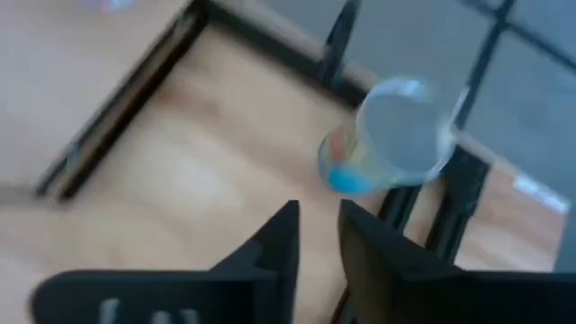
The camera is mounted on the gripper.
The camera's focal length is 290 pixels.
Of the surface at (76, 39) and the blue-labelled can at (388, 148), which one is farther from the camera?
The surface at (76, 39) is further.

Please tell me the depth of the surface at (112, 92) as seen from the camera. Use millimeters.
216 mm.

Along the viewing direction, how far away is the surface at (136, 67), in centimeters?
22.4 cm.

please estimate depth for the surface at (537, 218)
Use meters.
I'd say 0.311 m.

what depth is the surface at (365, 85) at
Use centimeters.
29.8 cm from the camera.

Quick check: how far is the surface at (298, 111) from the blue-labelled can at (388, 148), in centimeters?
approx 12.1 cm

